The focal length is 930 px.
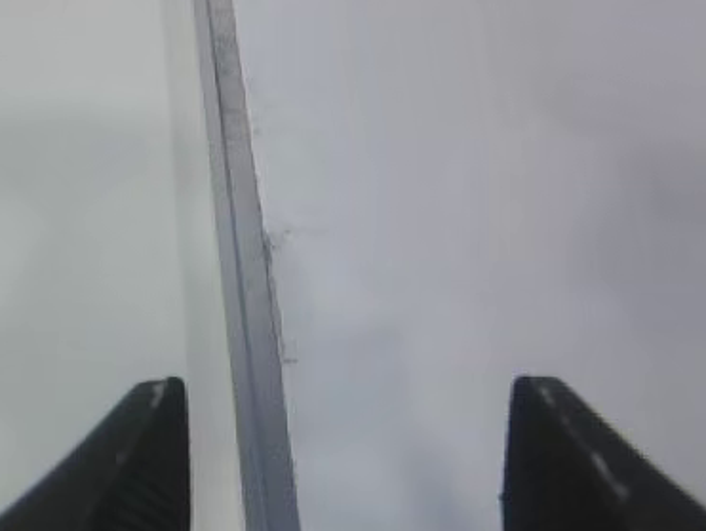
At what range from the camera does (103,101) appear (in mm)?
390

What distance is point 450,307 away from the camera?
0.338 meters

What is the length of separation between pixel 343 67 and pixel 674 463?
0.200m

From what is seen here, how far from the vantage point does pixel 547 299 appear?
0.339m

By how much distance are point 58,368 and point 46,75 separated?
0.137 meters

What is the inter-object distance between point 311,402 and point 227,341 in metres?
0.039

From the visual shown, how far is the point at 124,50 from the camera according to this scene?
40.3cm

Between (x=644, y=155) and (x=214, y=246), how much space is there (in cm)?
17.1

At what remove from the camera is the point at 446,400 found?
0.321 metres

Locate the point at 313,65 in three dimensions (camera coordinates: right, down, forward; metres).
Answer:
(-0.017, -0.085, 0.393)

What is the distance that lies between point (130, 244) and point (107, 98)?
0.074m

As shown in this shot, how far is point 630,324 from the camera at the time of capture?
334 mm

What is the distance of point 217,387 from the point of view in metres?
0.328

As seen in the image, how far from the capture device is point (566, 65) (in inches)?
15.40

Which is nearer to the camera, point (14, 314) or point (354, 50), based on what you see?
point (14, 314)

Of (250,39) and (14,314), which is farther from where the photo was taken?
(250,39)

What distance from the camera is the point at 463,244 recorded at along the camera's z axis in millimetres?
350

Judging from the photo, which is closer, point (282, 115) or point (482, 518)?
point (482, 518)

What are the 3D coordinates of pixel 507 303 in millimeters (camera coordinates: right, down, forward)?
(55, 13, 338)

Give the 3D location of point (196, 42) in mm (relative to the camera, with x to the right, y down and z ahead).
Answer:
(-68, -97, 401)
